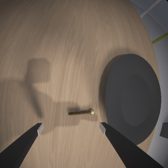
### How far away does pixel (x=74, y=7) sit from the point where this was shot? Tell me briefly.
18.6 cm or so.

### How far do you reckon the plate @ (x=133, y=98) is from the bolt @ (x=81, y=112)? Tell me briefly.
Somewhere around 12.1 cm.

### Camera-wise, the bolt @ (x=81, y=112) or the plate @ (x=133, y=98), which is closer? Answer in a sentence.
The bolt is the nearer one.

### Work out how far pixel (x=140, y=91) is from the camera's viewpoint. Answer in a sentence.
The camera is 17.8 cm from pixel (x=140, y=91).

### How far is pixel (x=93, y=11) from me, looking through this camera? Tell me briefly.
Maybe 19.9 cm.

